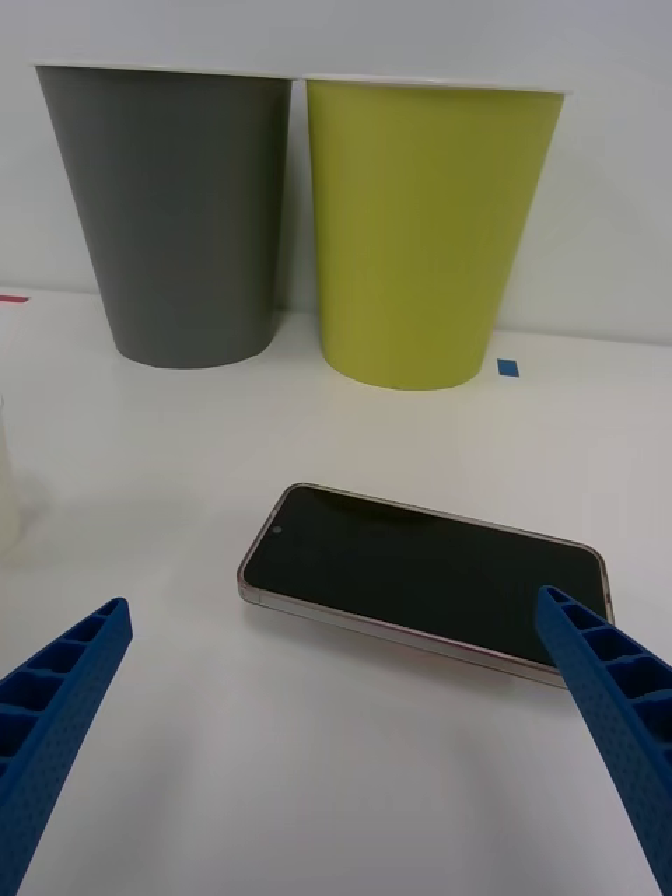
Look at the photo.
I'd like to know the width of the gray bin at <174, 212>. Use meters. Number only. 0.170
Identify whichever of the phone at <422, 560> and the gray bin at <174, 212> lies farther from the camera. gray bin
What is the Euclidean distance between the light green bin at <427, 226> and the phone at <422, 560>, in meters? Number only. 0.259
